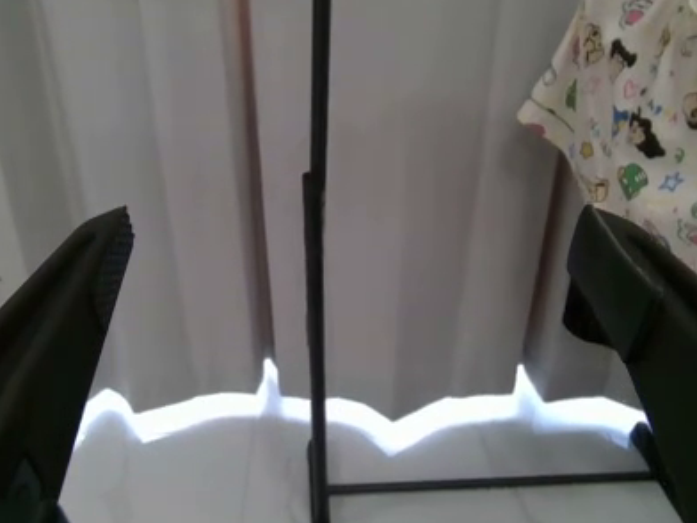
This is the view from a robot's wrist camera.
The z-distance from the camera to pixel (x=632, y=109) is 0.765 meters.
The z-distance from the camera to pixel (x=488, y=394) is 1.425 meters.
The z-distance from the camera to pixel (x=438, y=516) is 1.222 meters.
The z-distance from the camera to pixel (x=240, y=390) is 1.414 meters.
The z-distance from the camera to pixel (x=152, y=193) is 1.088 meters.
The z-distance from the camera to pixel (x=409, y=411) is 1.395 meters.
